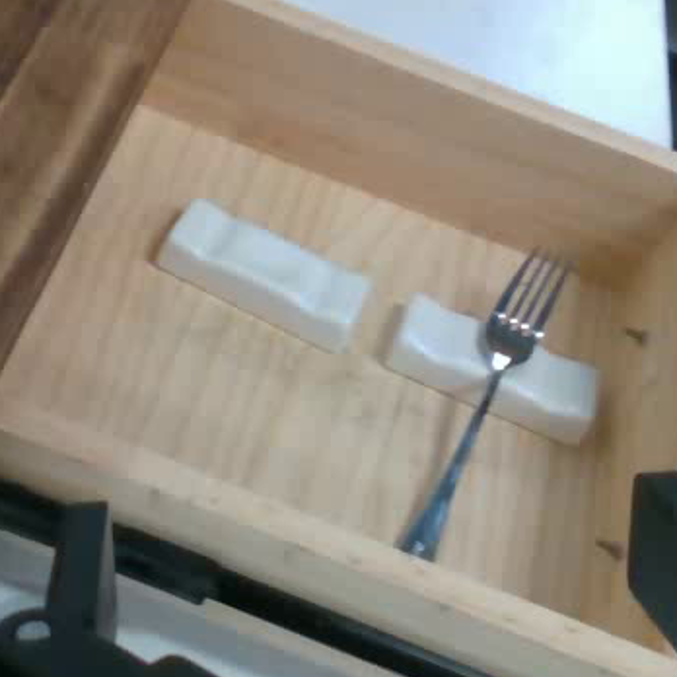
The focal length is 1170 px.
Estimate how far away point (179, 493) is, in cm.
44.2
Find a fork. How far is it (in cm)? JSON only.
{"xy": [514, 327], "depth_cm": 60.4}
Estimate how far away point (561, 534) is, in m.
0.57
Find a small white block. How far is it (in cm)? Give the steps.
Location: (228, 257)
Opposite edges: (172, 230), (356, 318)
Apparent size = √((356 - 172)² + (318 - 230)²) = 204 px
True size ≈ 10.2 cm
Distance from the camera = focal length · true size / apparent size = 1170 · 10.2 / 204 = 58.5 cm
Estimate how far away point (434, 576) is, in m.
0.45
